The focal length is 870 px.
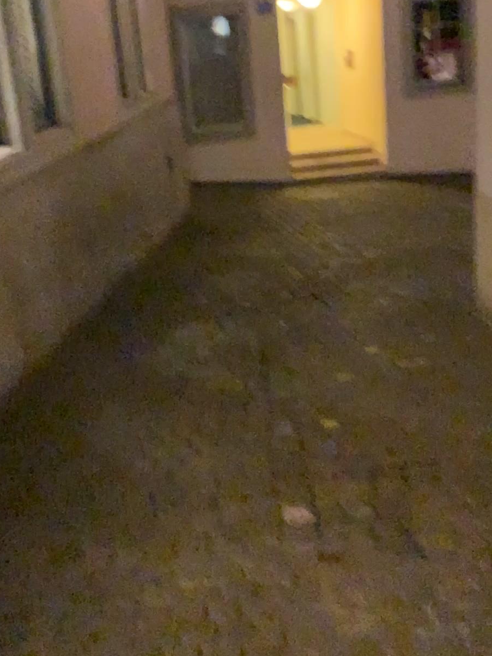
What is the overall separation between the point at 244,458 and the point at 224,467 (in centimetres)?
10

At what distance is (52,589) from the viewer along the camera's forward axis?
2.54 meters

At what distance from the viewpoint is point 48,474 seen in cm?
334

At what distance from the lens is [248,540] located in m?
2.74

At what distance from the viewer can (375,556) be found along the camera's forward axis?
2581 millimetres

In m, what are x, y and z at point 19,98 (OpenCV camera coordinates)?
(-1.27, -1.28, 4.81)

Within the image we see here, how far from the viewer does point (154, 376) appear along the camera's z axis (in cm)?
456

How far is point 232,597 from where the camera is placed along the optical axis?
2421 millimetres

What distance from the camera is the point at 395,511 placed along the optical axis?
2.85 meters

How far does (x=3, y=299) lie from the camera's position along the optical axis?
4.16 meters

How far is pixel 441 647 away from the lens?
7.00ft

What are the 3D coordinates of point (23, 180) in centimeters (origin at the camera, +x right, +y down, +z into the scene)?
(-118, -78, 459)

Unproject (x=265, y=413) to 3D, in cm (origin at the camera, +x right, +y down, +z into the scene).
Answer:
(8, 38, 390)
